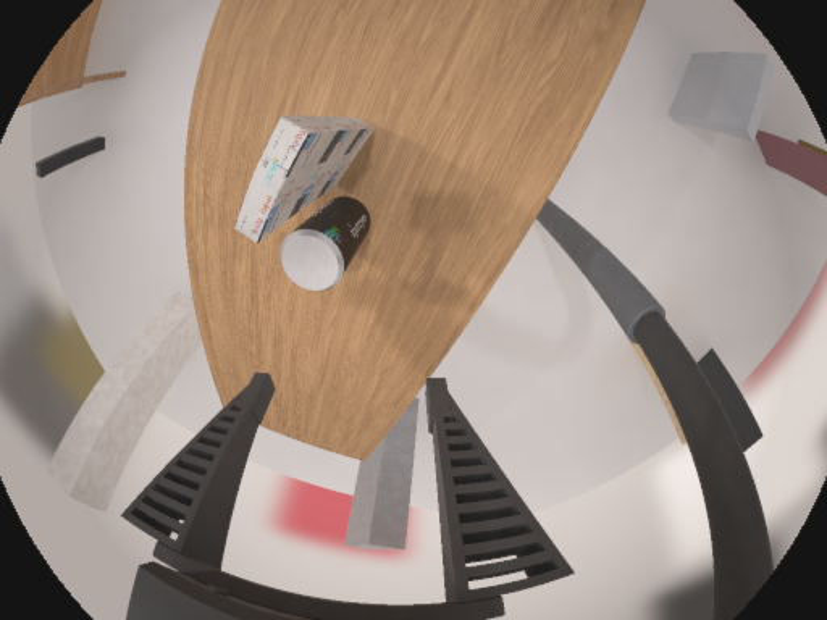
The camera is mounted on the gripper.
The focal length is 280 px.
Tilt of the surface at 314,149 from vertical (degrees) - 0°
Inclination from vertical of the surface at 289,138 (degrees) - 90°
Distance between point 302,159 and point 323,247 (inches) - 4 inches
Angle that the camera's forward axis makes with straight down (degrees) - 38°
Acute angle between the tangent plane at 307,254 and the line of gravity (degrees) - 90°
